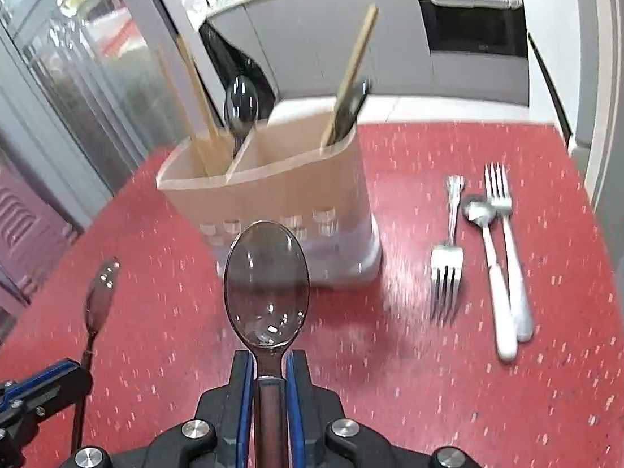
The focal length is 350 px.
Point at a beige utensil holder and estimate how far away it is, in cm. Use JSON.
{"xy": [280, 178], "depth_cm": 22.1}
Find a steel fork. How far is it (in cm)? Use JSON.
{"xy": [497, 181], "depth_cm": 29.7}
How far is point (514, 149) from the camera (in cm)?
33.1
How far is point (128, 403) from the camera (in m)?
0.30
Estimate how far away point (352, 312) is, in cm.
27.9
